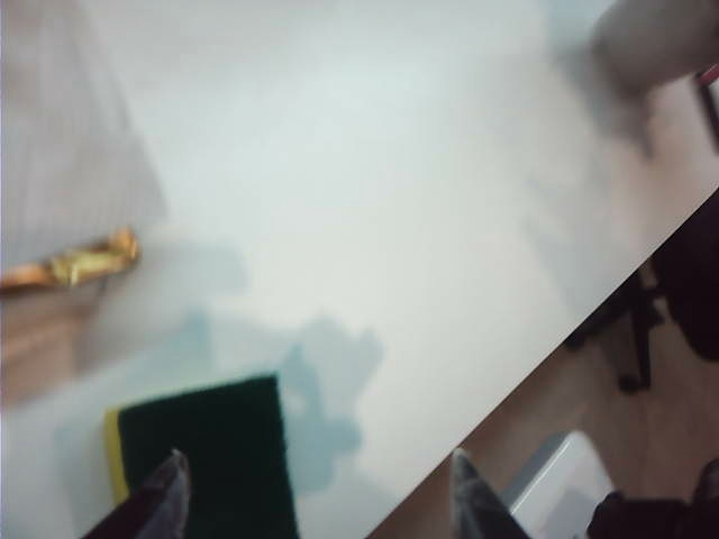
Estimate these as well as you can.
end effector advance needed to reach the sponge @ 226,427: 91mm
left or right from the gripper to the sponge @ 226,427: Left
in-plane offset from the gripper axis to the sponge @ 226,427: Left 52mm, down 82mm
